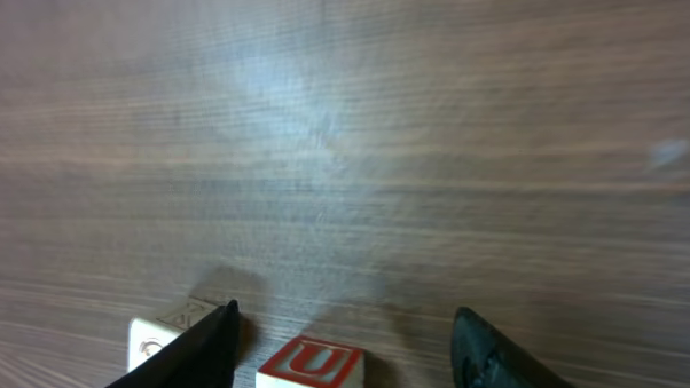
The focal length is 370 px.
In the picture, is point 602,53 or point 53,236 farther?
point 53,236

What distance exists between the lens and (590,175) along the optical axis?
0.364 ft

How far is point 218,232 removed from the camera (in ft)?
0.548

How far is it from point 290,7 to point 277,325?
0.131 m

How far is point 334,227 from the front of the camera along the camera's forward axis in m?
0.145

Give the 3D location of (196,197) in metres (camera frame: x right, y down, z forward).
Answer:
(-0.068, 0.002, 0.170)

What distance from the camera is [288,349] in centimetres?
14.3

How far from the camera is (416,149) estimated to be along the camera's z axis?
0.130 metres

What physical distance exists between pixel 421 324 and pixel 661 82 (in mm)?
104

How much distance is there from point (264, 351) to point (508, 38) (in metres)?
0.153

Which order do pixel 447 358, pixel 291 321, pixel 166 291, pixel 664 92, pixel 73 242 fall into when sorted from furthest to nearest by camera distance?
pixel 73 242
pixel 166 291
pixel 291 321
pixel 447 358
pixel 664 92

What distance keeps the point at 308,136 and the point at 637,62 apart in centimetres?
10.7

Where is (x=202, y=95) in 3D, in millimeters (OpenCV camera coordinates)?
(-64, -44, 166)

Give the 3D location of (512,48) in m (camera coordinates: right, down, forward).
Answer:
(0.053, -0.046, 0.117)

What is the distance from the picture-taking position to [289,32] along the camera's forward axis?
0.147 metres

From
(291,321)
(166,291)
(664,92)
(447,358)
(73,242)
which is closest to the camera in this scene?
(664,92)

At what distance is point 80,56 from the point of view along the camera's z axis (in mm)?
196

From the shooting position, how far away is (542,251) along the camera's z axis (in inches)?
4.62

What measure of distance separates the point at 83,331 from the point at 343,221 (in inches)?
6.90

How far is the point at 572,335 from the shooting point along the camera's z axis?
11.6 cm

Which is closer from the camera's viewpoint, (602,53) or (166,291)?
(602,53)

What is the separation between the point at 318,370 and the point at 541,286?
8.0cm

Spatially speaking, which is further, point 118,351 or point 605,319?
point 118,351
